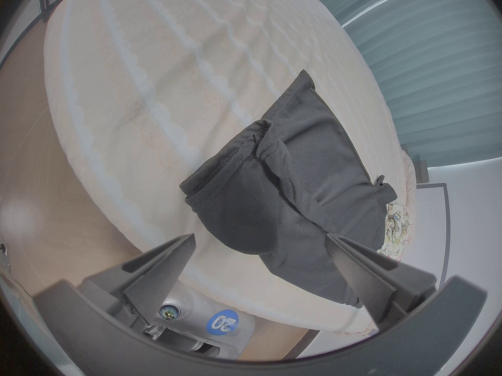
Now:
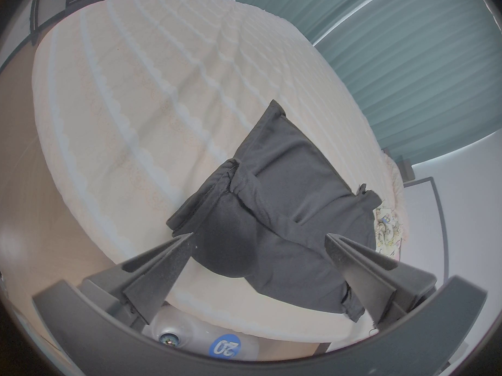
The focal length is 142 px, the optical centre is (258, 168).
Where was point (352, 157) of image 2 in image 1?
[374, 146]
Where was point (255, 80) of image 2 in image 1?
[284, 49]
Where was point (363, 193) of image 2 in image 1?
[380, 185]
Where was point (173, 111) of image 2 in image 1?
[196, 66]
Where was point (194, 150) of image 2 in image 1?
[217, 109]
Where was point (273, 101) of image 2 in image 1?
[303, 71]
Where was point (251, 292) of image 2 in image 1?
[263, 271]
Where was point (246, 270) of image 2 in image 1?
[262, 247]
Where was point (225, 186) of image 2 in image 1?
[250, 151]
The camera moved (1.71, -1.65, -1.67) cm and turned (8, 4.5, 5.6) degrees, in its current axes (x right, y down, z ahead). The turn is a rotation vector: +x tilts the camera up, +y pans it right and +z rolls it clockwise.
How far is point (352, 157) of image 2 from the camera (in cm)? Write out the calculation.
In image 1: (374, 146)
Lens distortion: too large to triangulate
Depth ≈ 47.7 cm
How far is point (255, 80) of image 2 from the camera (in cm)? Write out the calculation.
In image 1: (284, 49)
Lens distortion: too large to triangulate
Depth ≈ 27.5 cm
